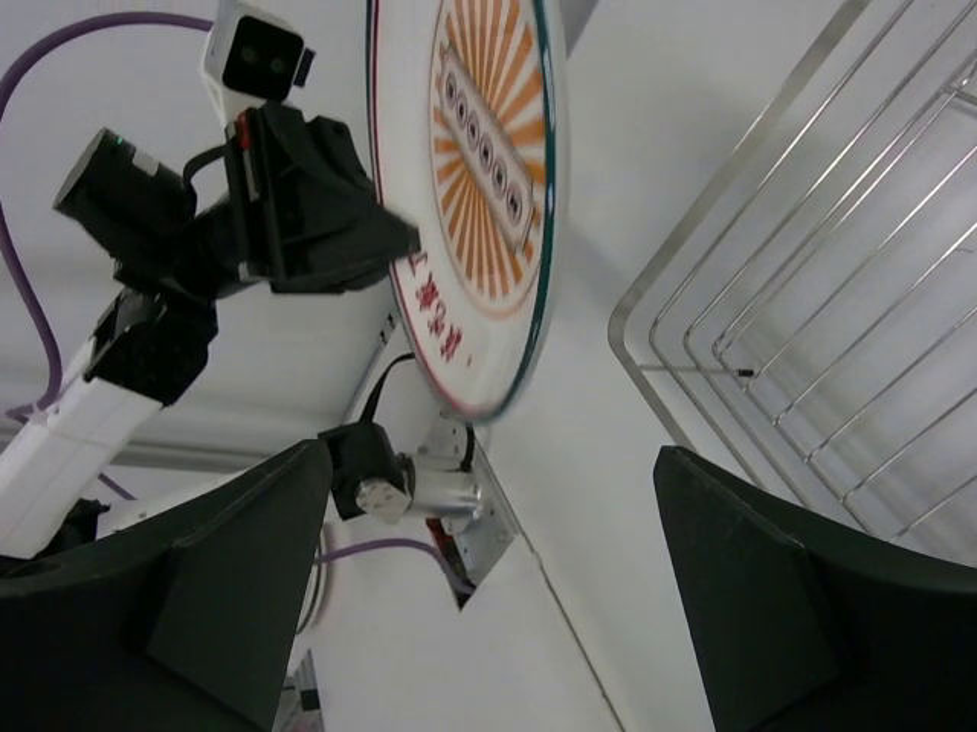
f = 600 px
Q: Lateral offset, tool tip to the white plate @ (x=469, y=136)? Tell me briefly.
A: Best guess: 0.3 inches to the left.
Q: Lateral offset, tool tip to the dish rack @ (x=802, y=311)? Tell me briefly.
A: Best guess: 8.0 inches to the right.
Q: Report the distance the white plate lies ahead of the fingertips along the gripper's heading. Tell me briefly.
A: 5.6 inches along the approach axis.
